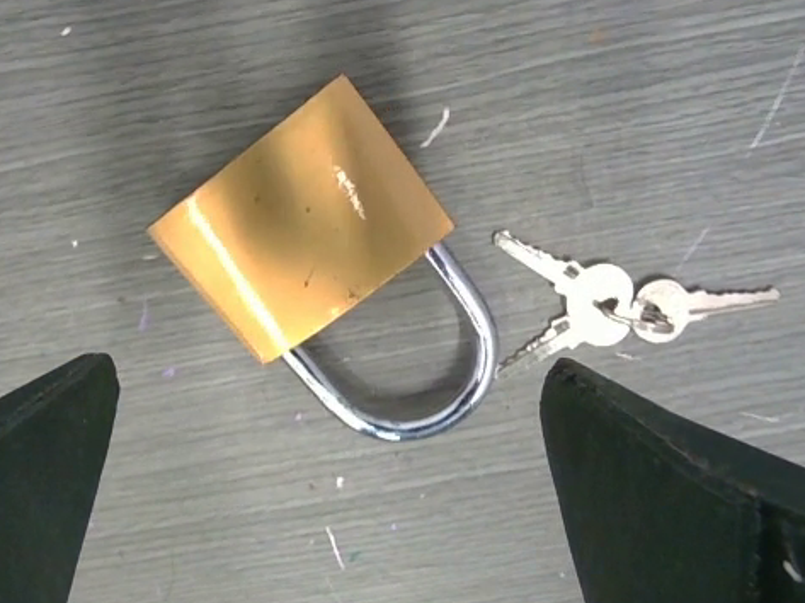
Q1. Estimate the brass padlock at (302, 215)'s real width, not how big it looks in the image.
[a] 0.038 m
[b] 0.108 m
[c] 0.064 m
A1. c

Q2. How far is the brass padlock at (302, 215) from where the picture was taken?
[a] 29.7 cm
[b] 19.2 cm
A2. b

